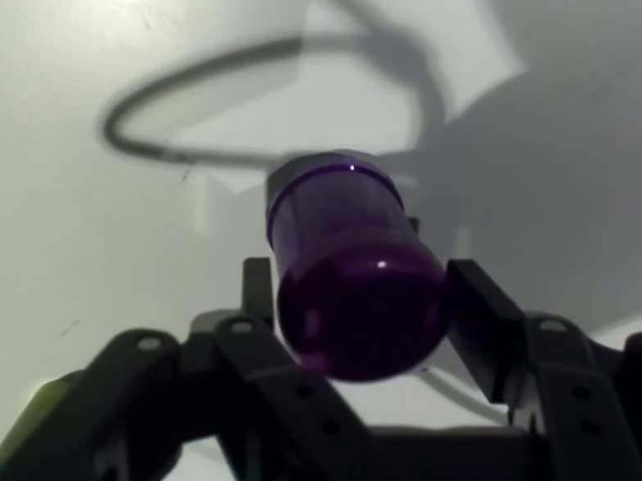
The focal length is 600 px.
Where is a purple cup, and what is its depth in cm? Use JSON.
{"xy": [363, 320], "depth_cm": 14.9}
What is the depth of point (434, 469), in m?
0.09
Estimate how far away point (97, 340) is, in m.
0.24
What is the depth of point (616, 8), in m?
0.18
